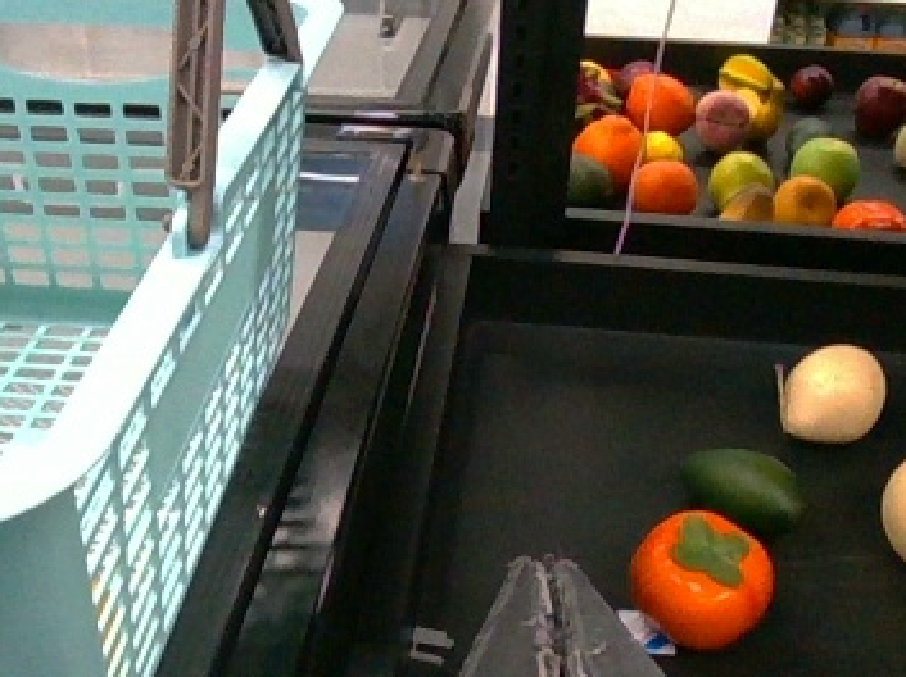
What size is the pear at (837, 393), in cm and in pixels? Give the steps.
Actual size ≈ 7.8 cm
Endpoints: (781, 393), (884, 393)
Size in the image = 884 − 781 = 103 px
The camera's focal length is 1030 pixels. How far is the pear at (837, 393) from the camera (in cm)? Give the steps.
Depth = focal length × actual size ÷ size in the image = 1030 × 7.8 ÷ 103 = 78.0 cm
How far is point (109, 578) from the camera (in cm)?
31.7
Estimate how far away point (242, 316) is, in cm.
45.8
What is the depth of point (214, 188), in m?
0.329
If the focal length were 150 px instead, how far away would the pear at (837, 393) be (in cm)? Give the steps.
Depth = focal length × actual size ÷ size in the image = 150 × 7.8 ÷ 103 = 11.4 cm
